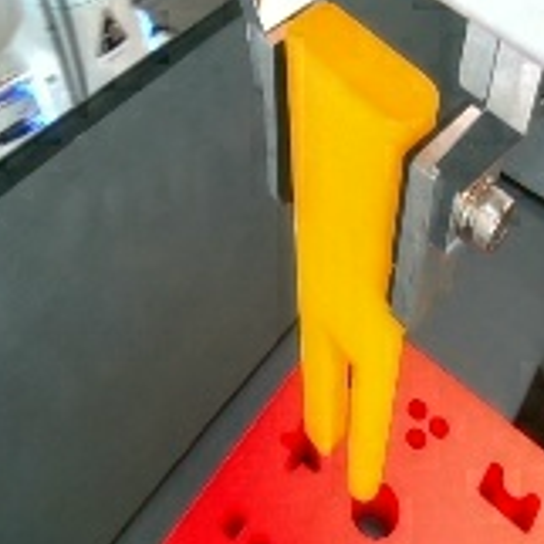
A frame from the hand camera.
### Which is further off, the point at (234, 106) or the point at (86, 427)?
The point at (234, 106) is farther.

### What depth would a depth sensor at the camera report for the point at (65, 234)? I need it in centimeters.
Somewhere near 42.2 cm.

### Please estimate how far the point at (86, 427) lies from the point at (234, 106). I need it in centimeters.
~24.7 cm

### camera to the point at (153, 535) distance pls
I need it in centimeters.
Close to 42.8 cm.

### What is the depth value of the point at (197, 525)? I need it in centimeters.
37.9 cm or so.

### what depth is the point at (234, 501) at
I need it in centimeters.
Depth: 38.6 cm.

